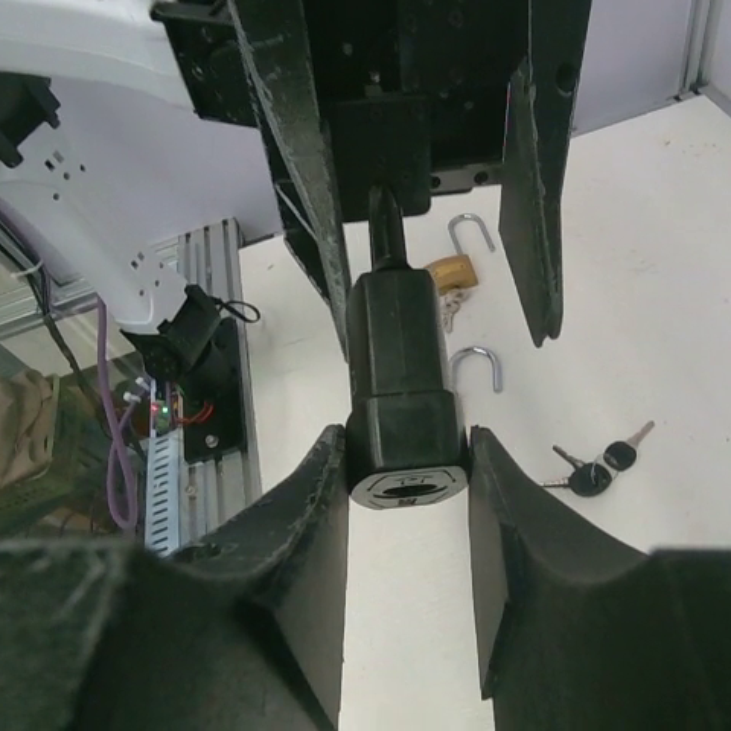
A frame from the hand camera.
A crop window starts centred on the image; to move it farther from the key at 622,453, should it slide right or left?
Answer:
left
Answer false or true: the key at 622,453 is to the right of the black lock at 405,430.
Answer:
true
